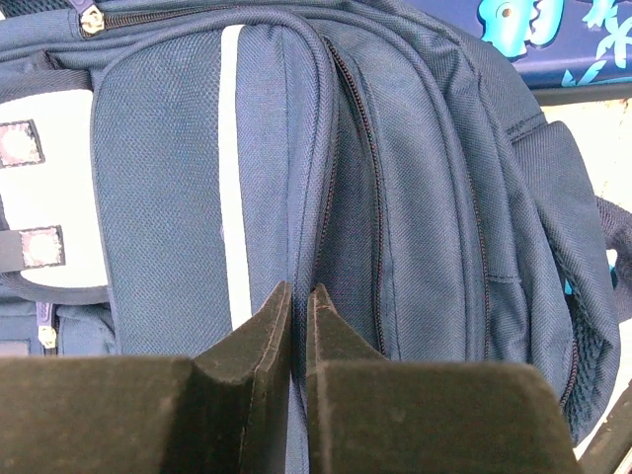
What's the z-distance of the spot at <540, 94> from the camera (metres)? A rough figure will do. 0.20 m.
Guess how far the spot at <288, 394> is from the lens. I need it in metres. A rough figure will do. 0.12 m.
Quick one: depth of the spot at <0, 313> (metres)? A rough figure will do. 0.25 m.
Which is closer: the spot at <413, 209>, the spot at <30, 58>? The spot at <413, 209>.
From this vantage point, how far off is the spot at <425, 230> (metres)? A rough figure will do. 0.17 m.
